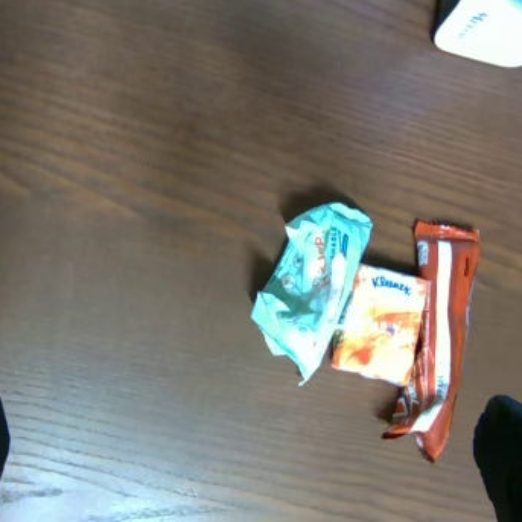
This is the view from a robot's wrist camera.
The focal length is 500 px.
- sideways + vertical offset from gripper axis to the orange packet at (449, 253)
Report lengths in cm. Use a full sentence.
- In the gripper's own frame, pointing the fingers straight at the orange packet at (449, 253) calls for a shift of 15.2 cm to the right and 8.6 cm down.
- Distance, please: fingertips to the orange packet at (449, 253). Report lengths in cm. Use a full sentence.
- The gap between the jaw tips and the orange packet at (449, 253) is about 30.2 cm.
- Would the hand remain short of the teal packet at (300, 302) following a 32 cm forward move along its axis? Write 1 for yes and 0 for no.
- 0
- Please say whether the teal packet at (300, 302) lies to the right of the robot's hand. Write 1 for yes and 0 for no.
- 1
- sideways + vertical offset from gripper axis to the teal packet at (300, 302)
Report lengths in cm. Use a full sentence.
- To line the gripper up with the teal packet at (300, 302) in its own frame, it should move 4.0 cm to the right and 9.6 cm down.
